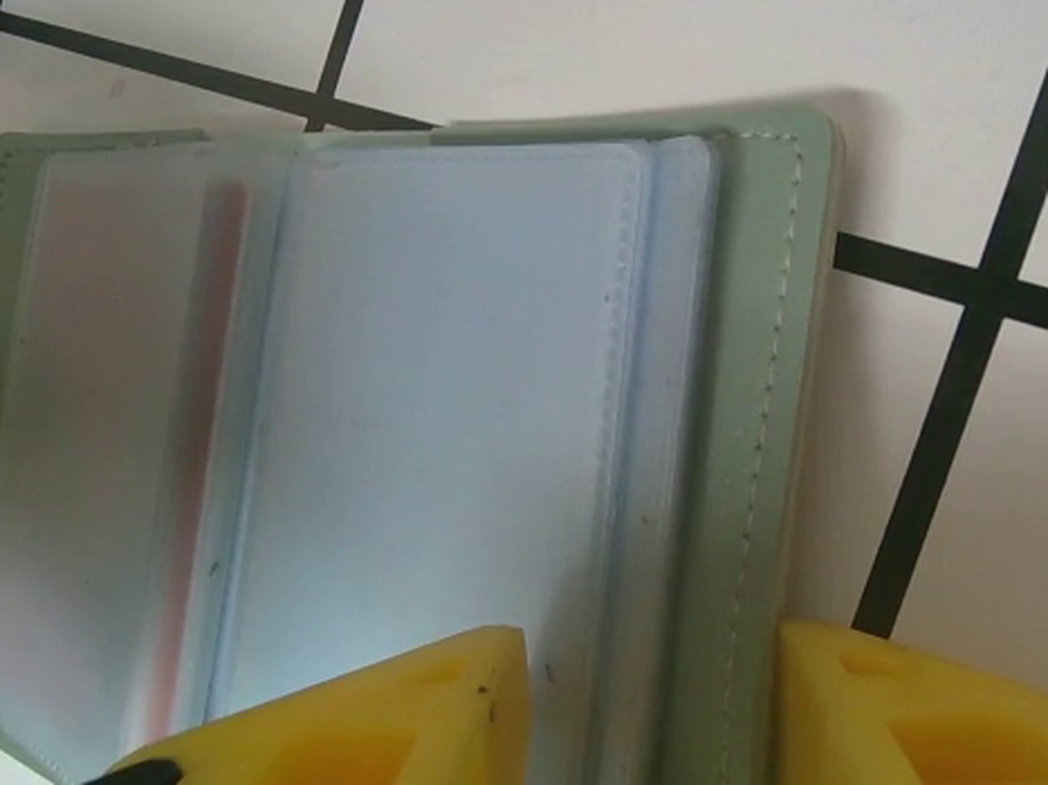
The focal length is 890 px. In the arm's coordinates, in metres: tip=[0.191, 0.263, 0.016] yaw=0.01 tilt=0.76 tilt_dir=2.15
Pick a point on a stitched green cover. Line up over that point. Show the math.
Stitched green cover: at (779, 151)
Spot straight below the gripper: (651, 668)
Error right in the picture ~ 0.016 m
Error up in the picture ~ 0.054 m
Picture right, in the arm's axes = (cos(yaw), sin(yaw)) = (cos(0.01), sin(0.01)) = (1.000, 0.010)
Picture up, in the arm's axes = (-sin(yaw), cos(yaw)) = (-0.010, 1.000)
Move = error right * picture right + error up * picture up = 0.016 * (1.000, 0.010) + 0.054 * (-0.010, 1.000) = (0.015, 0.054) m
New position = tip + move = (0.191, 0.263) + (0.015, 0.054) = (0.206, 0.317) m
Length of the move = sqrt(0.015**2 + 0.054**2) = 0.056 m
Lined up to begin with (within 0.02 m)? 0.056 >= 0.02, so no
